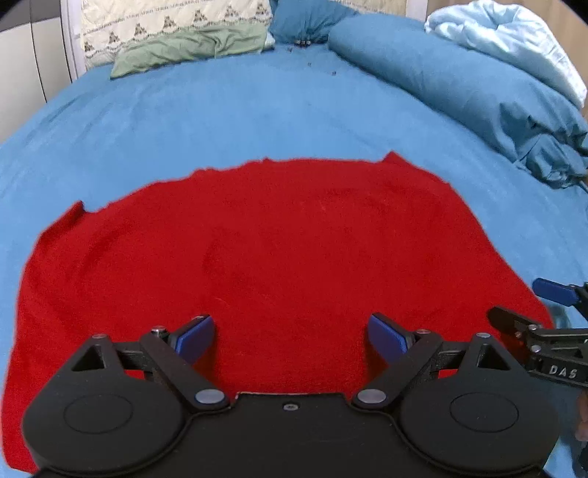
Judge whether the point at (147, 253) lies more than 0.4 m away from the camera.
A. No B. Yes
A
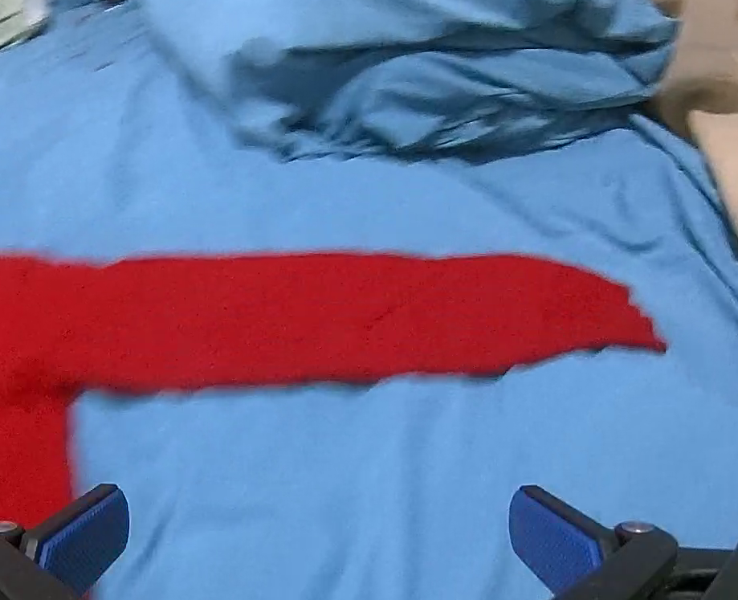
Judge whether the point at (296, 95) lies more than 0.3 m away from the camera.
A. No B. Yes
B
